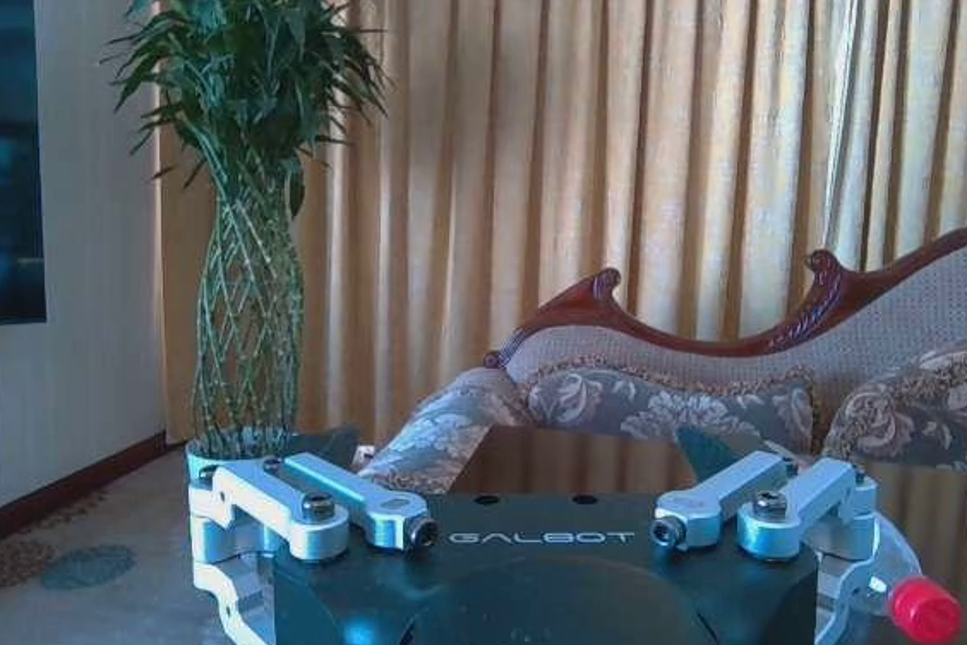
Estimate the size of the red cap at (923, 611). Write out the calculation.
Actual size: about 3.2 cm
Edge pixels: (904, 632), (945, 590)
Size in the image = sqrt((945 - 904)^2 + (632 - 590)^2) = 59 px
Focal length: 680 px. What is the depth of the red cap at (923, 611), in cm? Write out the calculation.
Depth = focal length * actual size / size in the image = 680 * 3.2 / 59 = 36.9 cm
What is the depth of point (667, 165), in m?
2.32
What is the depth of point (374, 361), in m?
2.60
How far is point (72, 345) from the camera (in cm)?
232.3
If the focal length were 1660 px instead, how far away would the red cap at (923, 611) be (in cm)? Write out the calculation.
Depth = focal length * actual size / size in the image = 1660 * 3.2 / 59 = 90.0 cm
